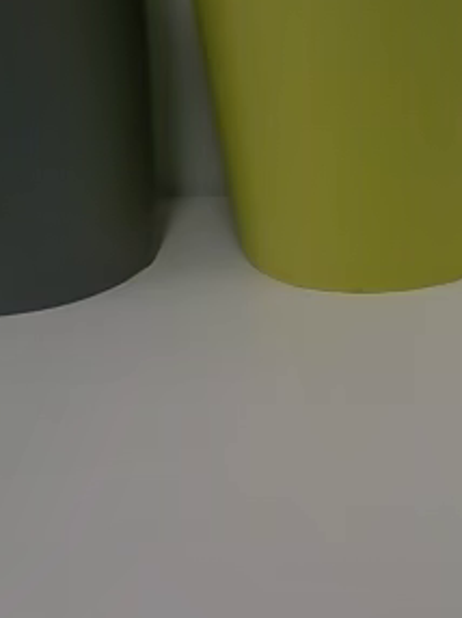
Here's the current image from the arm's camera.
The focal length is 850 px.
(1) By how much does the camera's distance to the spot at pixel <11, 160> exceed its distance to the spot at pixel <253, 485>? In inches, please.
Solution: 4.6 inches
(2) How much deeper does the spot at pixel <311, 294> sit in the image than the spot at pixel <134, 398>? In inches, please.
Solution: 3.0 inches
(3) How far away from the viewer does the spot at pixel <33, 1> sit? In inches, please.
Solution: 15.7 inches
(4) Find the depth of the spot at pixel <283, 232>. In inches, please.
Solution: 17.7 inches
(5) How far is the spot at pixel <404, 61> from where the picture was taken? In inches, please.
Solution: 15.3 inches
